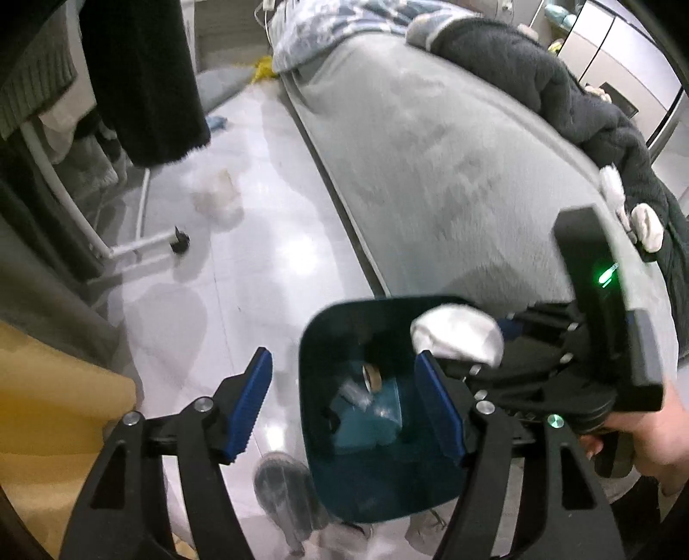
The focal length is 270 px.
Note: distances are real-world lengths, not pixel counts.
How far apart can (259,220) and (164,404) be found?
0.479 m

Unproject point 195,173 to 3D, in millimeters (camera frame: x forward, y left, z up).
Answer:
(659, 444, 337)

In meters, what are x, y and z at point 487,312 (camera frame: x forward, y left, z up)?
(0.264, -0.162, -0.030)

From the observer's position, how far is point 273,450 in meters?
0.416

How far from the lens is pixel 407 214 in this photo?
36.5cm

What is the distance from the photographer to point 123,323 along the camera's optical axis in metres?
0.442

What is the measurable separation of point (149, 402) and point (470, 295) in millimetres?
596

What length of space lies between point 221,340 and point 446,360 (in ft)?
1.459

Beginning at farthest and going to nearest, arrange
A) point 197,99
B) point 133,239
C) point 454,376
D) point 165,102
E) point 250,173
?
point 250,173
point 133,239
point 197,99
point 165,102
point 454,376

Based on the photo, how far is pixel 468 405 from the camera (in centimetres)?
7.6

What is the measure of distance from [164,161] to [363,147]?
1.111 ft

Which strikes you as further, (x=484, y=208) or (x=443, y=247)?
(x=443, y=247)

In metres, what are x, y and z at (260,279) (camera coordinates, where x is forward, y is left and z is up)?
(0.556, 0.178, 0.013)

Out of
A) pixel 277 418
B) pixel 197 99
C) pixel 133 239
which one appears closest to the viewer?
pixel 197 99

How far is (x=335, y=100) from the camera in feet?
1.615

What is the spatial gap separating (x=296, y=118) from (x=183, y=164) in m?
0.463

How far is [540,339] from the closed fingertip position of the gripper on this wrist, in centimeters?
15.9

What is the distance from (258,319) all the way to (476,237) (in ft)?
1.405

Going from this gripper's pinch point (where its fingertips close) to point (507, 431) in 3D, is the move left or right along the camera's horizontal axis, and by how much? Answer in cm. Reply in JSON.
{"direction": "right", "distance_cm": 4.9}

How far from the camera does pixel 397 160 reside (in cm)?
35.5

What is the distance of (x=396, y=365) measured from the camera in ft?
1.635

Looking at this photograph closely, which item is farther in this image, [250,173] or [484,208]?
[250,173]

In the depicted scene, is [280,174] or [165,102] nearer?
[165,102]

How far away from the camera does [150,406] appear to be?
0.389m

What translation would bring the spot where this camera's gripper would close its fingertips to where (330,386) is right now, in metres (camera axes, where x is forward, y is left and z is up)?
(0.336, 0.022, -0.153)

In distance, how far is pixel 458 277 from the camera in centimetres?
29.5

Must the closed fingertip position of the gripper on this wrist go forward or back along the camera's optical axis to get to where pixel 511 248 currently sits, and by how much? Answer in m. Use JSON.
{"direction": "forward", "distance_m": 0.092}
